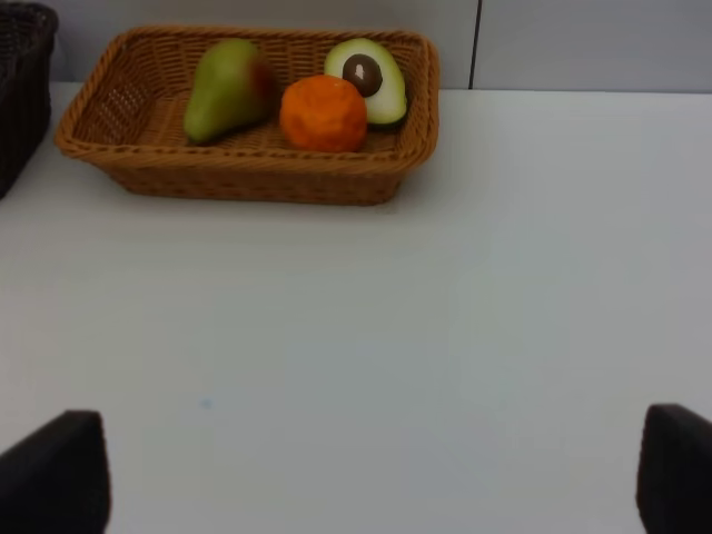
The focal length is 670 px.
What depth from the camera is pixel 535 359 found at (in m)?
0.451

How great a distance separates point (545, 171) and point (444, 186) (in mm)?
90

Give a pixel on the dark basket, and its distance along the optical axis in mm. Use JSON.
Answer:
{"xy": [23, 88], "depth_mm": 554}

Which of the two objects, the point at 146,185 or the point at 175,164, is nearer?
the point at 175,164

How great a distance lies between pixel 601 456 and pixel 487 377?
82mm

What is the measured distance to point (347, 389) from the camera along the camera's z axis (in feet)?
1.442

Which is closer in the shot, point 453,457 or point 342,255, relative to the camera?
point 453,457

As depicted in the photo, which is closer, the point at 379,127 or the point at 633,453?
the point at 633,453

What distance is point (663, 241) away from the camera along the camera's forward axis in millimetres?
522

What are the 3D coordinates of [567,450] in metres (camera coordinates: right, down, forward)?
(0.127, 0.108, 0.406)

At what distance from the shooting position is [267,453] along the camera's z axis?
411 mm

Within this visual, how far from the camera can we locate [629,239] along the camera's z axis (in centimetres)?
52.5

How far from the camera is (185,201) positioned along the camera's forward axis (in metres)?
0.572

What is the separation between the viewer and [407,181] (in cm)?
58.1

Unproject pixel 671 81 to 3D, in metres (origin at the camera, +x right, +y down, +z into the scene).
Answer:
(0.299, -0.179, 0.642)

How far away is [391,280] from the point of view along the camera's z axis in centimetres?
50.4

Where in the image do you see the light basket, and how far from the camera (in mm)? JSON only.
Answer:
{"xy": [246, 174], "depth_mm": 522}

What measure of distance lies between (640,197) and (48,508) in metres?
0.545

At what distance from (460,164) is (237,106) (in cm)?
20.0
